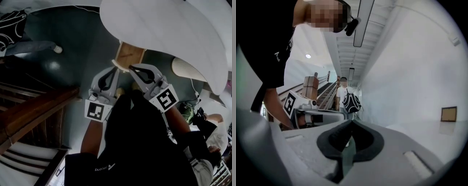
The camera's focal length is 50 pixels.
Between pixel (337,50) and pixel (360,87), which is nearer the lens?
pixel (337,50)

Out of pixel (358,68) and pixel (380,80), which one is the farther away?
pixel (358,68)

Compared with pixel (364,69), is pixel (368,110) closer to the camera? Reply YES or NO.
YES

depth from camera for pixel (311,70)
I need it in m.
2.65

